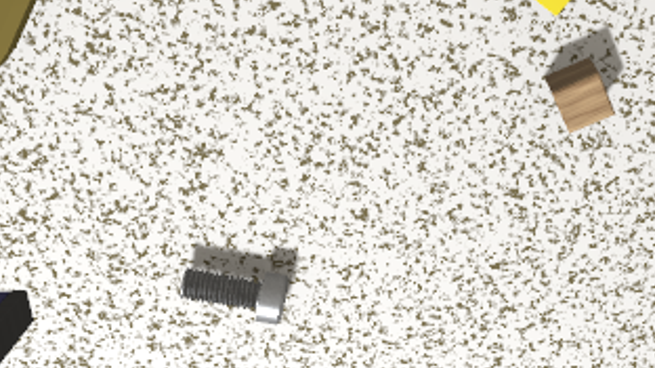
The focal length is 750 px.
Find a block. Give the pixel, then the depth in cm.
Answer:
[580,95], 38.9 cm

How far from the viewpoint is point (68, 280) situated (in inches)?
20.30

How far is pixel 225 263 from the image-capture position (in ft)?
1.632

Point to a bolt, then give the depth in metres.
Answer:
(238,293), 0.479 metres

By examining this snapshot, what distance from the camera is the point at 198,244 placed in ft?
1.616

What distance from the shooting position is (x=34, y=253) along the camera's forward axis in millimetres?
507

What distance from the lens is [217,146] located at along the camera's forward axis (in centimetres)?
45.7

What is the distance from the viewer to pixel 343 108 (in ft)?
1.432

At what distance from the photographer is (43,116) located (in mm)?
459
